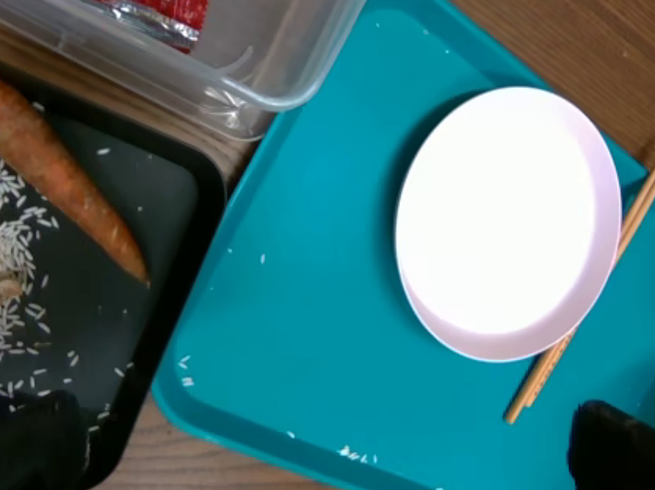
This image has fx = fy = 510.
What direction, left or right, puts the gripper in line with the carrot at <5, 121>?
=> The carrot at <5, 121>? left.
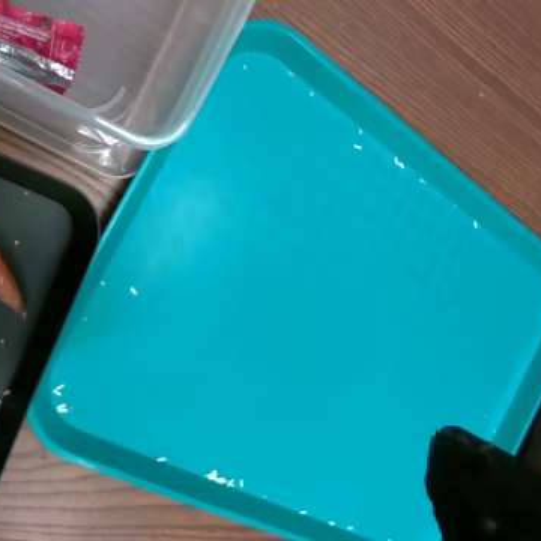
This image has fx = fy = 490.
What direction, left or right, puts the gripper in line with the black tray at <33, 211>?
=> The black tray at <33, 211>? left.
